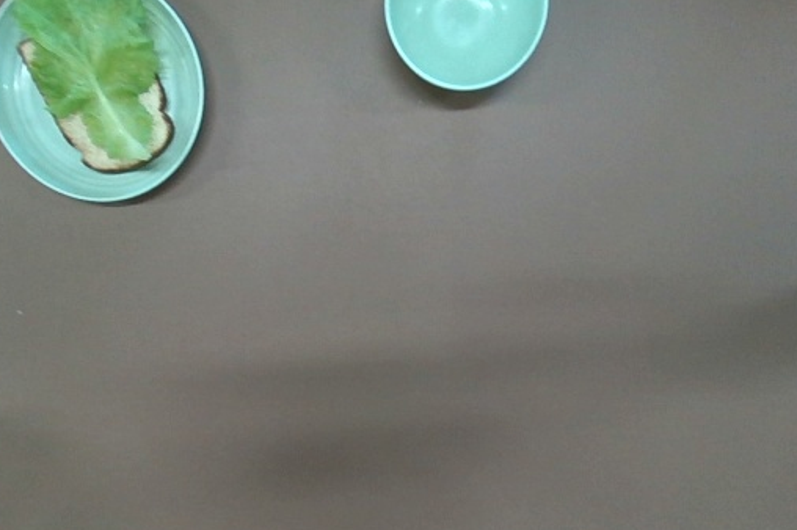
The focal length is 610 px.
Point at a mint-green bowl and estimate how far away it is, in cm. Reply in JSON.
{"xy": [466, 29], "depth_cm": 53.9}
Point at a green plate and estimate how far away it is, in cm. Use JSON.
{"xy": [27, 129], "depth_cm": 56.1}
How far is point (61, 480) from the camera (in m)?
0.65
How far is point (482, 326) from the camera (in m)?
0.61
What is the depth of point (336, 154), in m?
0.57
